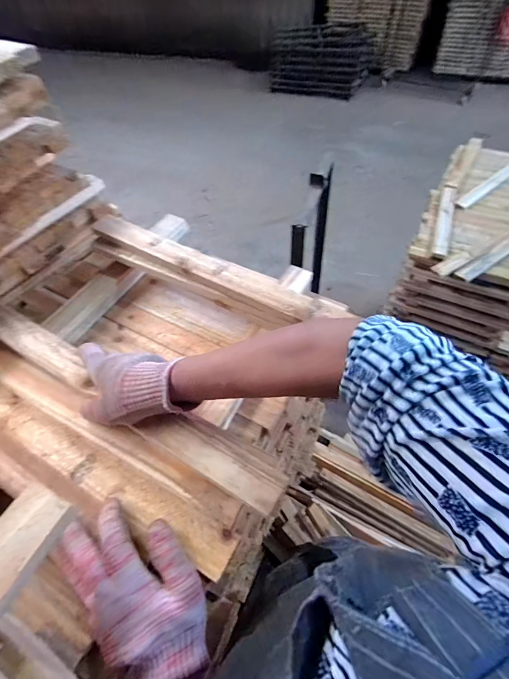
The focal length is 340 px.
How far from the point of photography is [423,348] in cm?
25.0

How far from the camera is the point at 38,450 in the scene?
0.394 metres

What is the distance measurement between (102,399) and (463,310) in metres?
1.553

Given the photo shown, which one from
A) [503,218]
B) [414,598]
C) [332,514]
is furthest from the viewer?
[503,218]

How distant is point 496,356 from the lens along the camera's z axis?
1618 millimetres

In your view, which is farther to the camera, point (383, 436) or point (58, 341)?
point (58, 341)

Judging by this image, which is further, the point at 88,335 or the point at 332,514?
the point at 332,514

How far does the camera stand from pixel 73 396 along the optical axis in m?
0.422

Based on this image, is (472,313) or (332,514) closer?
(332,514)

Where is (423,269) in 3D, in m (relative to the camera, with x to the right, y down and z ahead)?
(0.705, -0.292, 1.408)

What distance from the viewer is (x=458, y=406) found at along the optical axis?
0.215 meters

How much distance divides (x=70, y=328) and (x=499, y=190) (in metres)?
1.888

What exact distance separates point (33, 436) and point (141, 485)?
0.155 meters

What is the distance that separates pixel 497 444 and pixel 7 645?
353 mm

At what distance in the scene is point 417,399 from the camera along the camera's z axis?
22.9 centimetres

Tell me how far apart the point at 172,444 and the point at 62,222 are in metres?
0.532

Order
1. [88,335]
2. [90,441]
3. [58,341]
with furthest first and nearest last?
1. [88,335]
2. [58,341]
3. [90,441]

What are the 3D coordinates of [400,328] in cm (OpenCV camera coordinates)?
(11.9, -0.9, 27.4)

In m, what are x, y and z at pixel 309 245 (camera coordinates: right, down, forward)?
(0.233, -0.397, 1.420)

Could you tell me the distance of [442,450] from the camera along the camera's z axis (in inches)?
8.04

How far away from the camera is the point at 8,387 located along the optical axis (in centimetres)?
44.4

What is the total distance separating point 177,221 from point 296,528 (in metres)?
1.070

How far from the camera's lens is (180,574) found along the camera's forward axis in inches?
11.97
